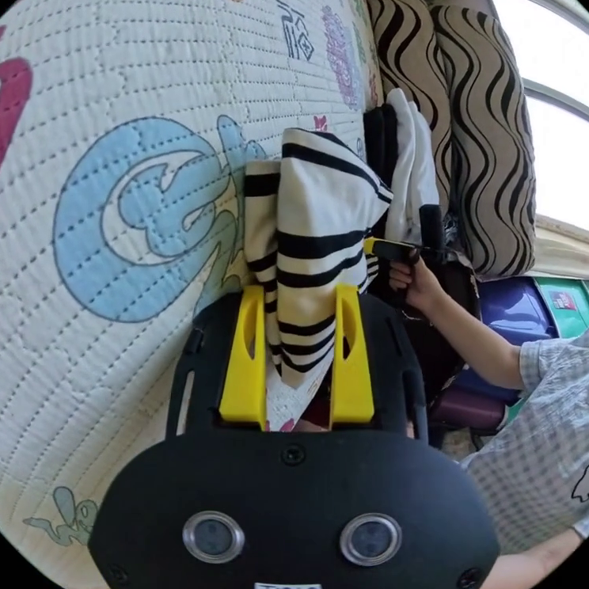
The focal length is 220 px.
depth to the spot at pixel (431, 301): 38 centimeters
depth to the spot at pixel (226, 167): 10 centimeters
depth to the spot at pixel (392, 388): 7 centimeters
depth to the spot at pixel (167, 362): 9 centimeters
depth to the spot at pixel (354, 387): 7 centimeters
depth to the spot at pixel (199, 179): 9 centimeters
